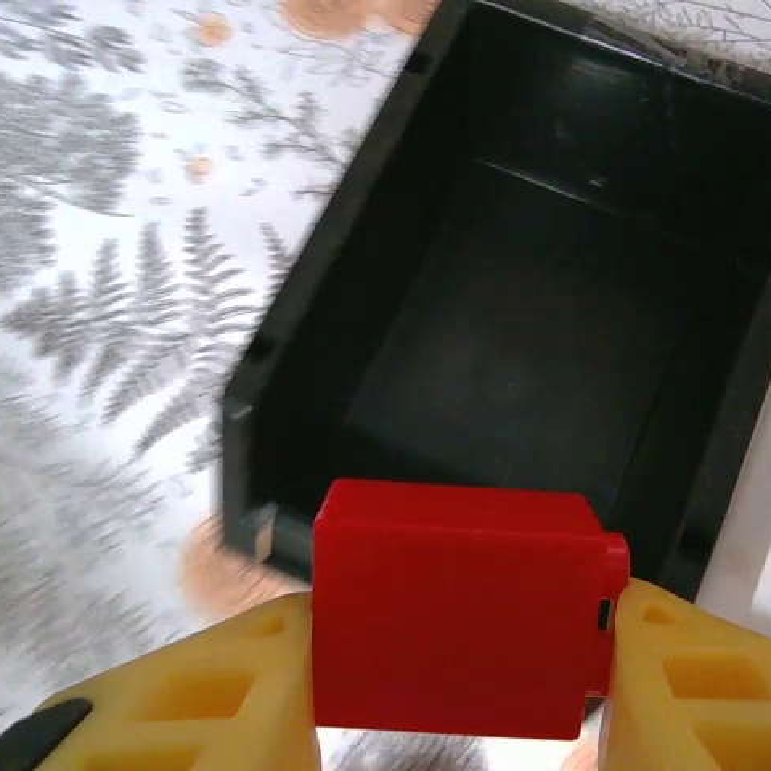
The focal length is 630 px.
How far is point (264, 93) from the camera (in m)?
0.264
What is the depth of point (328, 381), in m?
0.196
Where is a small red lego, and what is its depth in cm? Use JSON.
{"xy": [463, 601], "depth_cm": 7.9}
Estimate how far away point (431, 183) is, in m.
0.208
